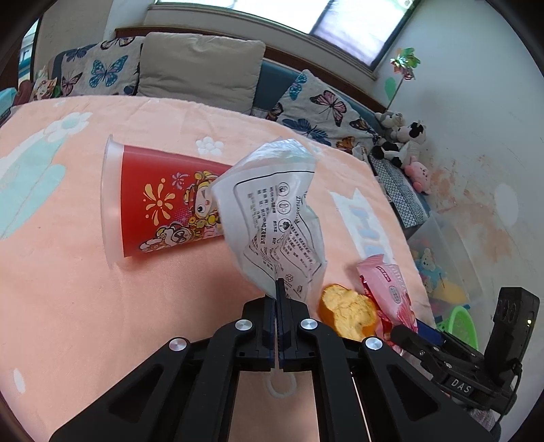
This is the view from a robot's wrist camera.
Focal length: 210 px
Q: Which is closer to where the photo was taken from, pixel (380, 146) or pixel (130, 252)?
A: pixel (130, 252)
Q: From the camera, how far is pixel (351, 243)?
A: ~10.0 inches
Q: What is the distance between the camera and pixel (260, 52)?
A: ~27.2 inches
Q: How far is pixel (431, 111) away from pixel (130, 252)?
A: ~61.6 inches
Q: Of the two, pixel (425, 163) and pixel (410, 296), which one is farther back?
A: pixel (425, 163)
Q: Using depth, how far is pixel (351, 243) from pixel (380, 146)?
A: ~44.4 inches
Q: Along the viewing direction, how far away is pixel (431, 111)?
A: ~34.6 inches
